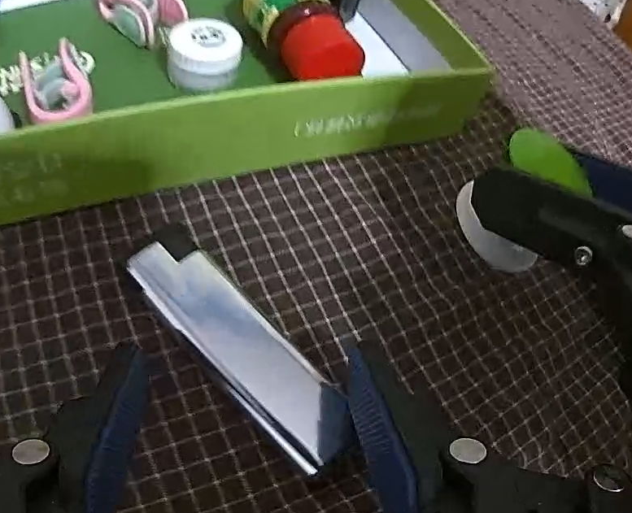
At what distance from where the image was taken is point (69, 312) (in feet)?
0.402

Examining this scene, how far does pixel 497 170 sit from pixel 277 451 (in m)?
0.090

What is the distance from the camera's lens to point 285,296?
0.142 meters

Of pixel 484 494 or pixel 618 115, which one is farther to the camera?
pixel 618 115

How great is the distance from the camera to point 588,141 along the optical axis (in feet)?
0.717

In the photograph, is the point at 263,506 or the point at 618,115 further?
the point at 618,115

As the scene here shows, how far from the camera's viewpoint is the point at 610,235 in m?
0.099

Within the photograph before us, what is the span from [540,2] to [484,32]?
0.109m

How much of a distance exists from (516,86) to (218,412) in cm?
21.0

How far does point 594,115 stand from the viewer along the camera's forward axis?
9.62 inches

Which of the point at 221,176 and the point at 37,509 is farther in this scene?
the point at 221,176

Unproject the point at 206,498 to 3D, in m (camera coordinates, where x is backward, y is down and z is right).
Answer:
(-0.108, 0.058, -0.024)

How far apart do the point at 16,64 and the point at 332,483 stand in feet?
0.610

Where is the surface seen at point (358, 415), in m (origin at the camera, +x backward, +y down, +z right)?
(-0.107, 0.035, 0.010)

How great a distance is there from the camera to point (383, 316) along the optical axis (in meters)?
0.146

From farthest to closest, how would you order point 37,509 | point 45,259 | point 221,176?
1. point 221,176
2. point 45,259
3. point 37,509

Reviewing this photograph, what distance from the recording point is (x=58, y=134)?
0.109 metres

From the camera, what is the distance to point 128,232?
13.9 centimetres

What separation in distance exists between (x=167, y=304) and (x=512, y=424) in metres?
0.104

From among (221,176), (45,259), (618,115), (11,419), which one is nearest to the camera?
(11,419)

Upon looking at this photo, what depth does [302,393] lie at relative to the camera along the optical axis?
120mm

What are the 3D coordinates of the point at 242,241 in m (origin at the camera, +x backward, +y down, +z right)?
(-0.147, -0.005, -0.022)
